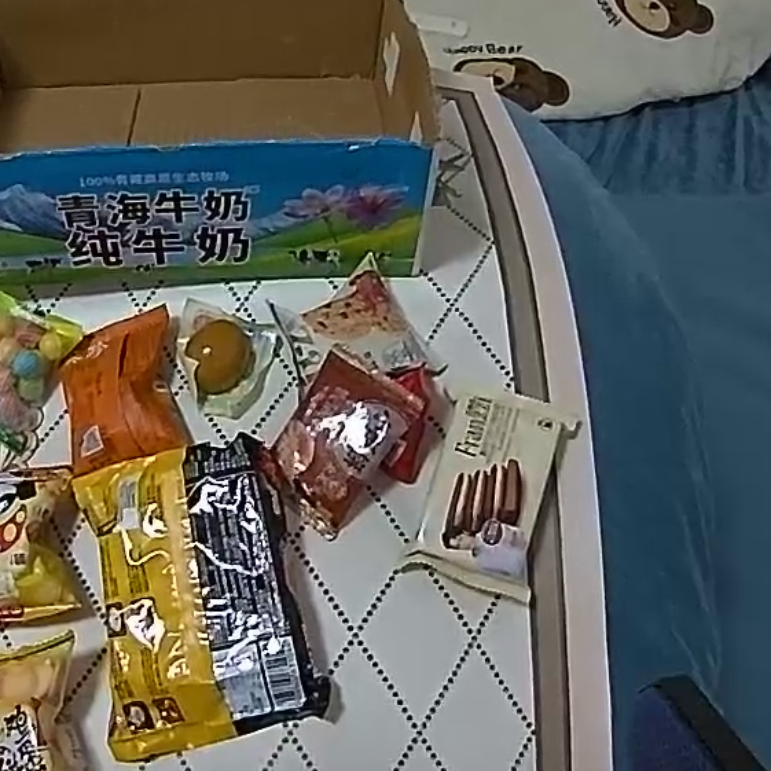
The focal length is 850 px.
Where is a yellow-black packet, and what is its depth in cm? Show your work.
Pixel: (198, 606)
Endpoints: (154, 455), (226, 739)
Size in pixels = sqrt((226 - 154)^2 + (739 - 455)^2) = 293 px
Actual size ≈ 16.6 cm
Distance = focal length * actual size / size in pixels = 850 * 16.6 / 293 = 48.2 cm
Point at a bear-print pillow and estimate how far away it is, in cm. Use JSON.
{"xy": [672, 17], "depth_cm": 106.3}
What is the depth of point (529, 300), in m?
0.563
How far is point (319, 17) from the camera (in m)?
0.636
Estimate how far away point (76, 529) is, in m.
0.513
